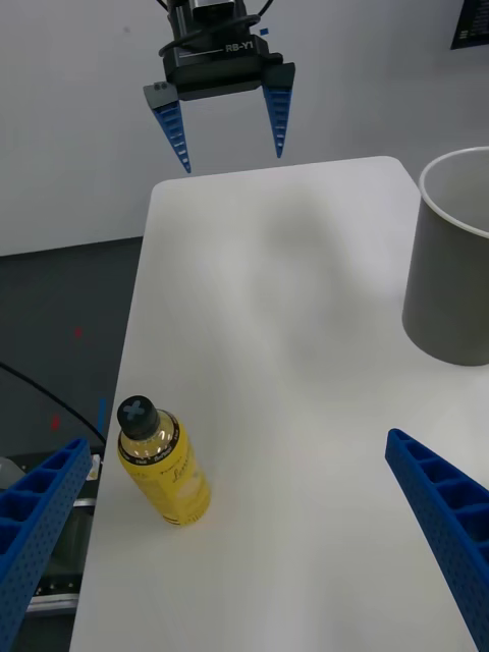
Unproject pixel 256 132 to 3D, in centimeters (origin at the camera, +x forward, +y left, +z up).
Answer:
(169.8, -6.7, 83.6)

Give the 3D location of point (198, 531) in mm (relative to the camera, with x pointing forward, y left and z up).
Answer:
(445, 47, -226)

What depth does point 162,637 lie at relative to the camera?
1.251ft

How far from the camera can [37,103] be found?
1530 millimetres

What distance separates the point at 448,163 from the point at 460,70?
1.50 metres

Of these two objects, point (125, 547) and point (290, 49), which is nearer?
point (125, 547)

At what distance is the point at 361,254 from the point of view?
742 millimetres

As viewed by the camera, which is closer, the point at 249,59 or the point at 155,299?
the point at 249,59

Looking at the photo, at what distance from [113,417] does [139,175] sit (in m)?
1.50

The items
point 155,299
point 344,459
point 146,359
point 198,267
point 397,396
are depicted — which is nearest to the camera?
point 344,459

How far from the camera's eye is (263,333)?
2.081 ft

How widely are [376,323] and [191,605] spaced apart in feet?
1.48

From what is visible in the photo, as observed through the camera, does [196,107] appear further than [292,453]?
Yes

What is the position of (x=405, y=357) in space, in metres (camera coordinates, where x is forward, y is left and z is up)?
(0.580, -0.240, -0.041)

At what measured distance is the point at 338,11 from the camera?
1414mm

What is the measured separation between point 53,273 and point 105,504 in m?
1.70

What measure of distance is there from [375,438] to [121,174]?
1.67 metres

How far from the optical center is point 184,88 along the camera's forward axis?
1.517 ft

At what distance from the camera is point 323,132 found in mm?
1727

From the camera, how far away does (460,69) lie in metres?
1.59

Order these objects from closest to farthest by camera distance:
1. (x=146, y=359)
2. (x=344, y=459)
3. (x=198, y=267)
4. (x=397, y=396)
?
(x=344, y=459) → (x=397, y=396) → (x=146, y=359) → (x=198, y=267)

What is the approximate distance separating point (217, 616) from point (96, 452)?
2.581 feet

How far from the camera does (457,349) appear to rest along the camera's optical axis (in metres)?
0.54
